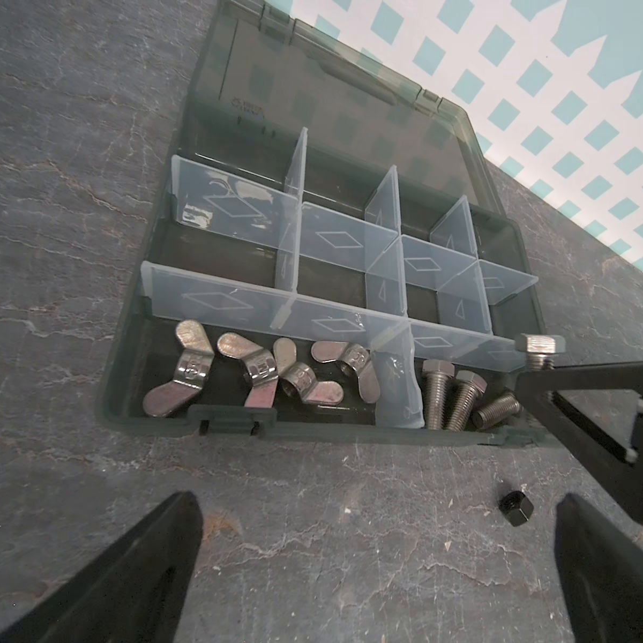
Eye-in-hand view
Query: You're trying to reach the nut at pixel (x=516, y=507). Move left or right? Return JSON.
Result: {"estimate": "right"}
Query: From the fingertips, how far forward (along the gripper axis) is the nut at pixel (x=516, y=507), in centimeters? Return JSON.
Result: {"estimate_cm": 11.1}
